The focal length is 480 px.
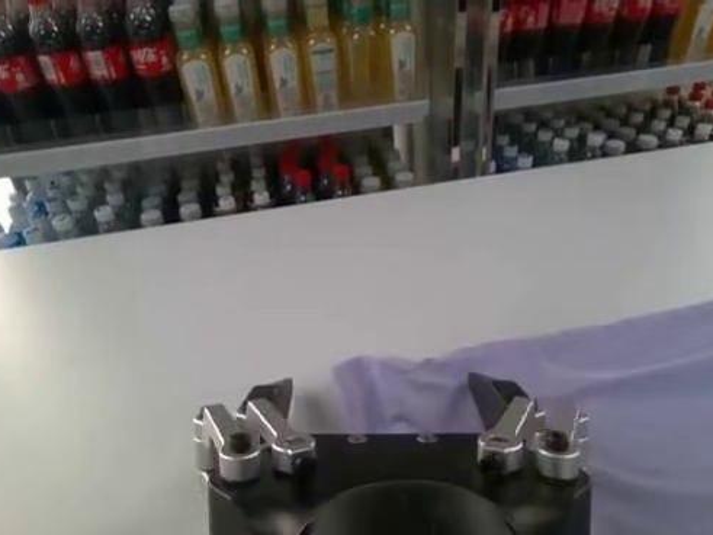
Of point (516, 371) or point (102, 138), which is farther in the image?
point (102, 138)

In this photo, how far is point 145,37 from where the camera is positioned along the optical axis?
0.766 meters

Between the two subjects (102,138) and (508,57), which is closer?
(102,138)

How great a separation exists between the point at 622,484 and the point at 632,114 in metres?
1.219

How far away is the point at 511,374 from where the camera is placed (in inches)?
9.55

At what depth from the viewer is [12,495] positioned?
7.76 inches

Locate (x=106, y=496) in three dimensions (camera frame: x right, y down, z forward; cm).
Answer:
(-10.4, 9.5, 19.5)

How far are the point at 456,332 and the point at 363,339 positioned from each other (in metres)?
0.052

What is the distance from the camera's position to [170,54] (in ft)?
2.603

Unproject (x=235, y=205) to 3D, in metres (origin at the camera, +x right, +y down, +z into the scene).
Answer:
(-0.241, -0.123, 0.955)

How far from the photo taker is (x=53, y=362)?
0.854ft

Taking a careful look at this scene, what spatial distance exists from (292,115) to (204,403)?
72.2 cm

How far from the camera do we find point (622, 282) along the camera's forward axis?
0.969ft

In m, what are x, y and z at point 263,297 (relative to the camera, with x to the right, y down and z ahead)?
(-0.059, 0.019, 0.304)

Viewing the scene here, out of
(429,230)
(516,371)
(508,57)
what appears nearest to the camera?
(516,371)

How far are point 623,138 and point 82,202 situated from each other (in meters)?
1.179

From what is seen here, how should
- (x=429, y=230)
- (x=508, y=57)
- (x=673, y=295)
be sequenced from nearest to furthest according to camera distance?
1. (x=673, y=295)
2. (x=429, y=230)
3. (x=508, y=57)

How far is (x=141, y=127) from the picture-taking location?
84.2 centimetres

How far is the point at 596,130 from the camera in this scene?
1168 millimetres

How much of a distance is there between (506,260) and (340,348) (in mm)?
134

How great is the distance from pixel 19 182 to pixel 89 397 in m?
1.098

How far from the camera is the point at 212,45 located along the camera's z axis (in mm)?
809

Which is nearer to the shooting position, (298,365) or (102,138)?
(298,365)
